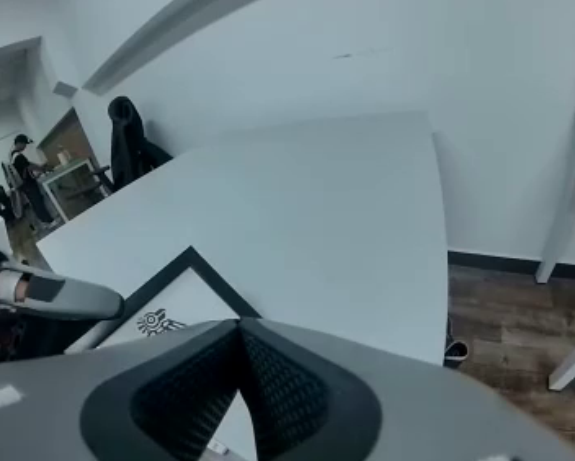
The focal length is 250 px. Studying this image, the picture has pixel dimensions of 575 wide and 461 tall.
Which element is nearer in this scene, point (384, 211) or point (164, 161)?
point (384, 211)

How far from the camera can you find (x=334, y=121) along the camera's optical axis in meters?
0.922

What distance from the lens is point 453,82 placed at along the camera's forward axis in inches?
28.25

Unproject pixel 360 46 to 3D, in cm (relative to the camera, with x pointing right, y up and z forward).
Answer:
(29.8, 67.6, 77.9)

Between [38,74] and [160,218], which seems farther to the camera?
[38,74]

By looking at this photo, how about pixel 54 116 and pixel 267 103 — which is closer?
pixel 267 103

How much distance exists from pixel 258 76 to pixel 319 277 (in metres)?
1.082

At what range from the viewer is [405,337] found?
21.3 cm

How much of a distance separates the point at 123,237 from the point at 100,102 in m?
2.226

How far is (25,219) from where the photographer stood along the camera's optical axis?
2965mm

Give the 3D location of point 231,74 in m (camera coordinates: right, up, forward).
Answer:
(-0.266, 0.790, 1.074)

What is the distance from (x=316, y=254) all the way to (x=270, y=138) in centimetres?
69.9

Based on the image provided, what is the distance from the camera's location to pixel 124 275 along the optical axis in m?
0.353

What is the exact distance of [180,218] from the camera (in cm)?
49.0

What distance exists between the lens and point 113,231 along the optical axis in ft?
1.634

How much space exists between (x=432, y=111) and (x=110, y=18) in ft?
6.080

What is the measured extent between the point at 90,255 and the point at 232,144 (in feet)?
2.266

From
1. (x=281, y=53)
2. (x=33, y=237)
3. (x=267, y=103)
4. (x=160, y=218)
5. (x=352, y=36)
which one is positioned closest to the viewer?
(x=160, y=218)

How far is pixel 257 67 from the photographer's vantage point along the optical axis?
100.1 centimetres

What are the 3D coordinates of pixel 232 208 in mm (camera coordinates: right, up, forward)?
(-108, 43, 479)

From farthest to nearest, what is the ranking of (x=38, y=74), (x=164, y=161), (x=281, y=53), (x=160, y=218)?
(x=38, y=74) > (x=164, y=161) > (x=281, y=53) > (x=160, y=218)

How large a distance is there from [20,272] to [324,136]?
798 mm

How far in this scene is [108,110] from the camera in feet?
3.865
